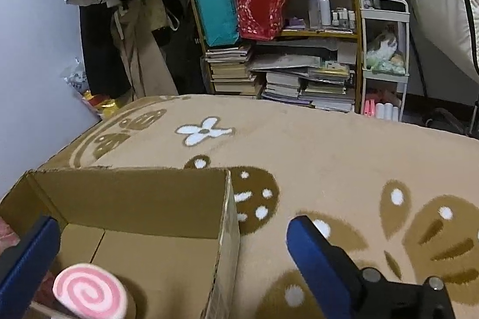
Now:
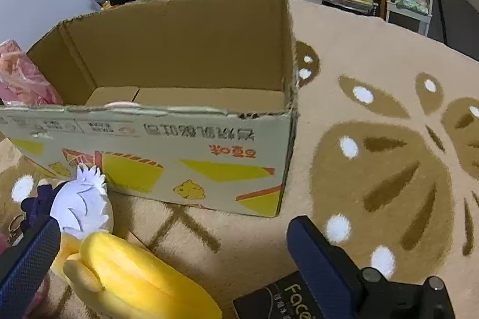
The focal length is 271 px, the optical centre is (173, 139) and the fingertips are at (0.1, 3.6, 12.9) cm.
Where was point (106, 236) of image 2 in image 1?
out of view
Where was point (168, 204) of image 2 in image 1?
out of view
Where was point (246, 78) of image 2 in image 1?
[199, 232]
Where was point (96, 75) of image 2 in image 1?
[66, 214]
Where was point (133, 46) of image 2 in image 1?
[94, 201]
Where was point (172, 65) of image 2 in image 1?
[130, 218]
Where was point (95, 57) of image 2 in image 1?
[63, 202]
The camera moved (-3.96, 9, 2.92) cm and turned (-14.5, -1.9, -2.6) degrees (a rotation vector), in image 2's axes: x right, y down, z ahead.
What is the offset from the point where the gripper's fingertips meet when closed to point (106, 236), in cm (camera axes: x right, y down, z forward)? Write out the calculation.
Match in image 1: out of view, so can't triangulate
Depth by eye ≈ 12.7 cm
Right of the camera ≈ -3.4 cm
Down from the camera ≈ 4.9 cm
From the fingertips = (right, down, depth) - fingertips = (-3.4, 4.9, 12.7) - (0.1, 3.6, 12.9) = (-3.5, 1.3, -0.2) cm
Between the fingers? maybe
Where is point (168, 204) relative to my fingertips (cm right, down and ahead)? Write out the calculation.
Match in image 1: out of view, so can't triangulate
Depth by eye ≈ 21.8 cm
Right of the camera = (x - centre x) · depth / focal length = (168 - 173) · 21.8 / 271 = -0.4 cm
Down from the camera = (y - centre y) · depth / focal length = (204 - 139) · 21.8 / 271 = 5.2 cm
From the fingertips = (right, down, depth) - fingertips = (-0.4, 5.2, 21.8) - (0.1, 3.6, 12.9) = (-0.5, 1.6, 8.9) cm
Between the fingers? no
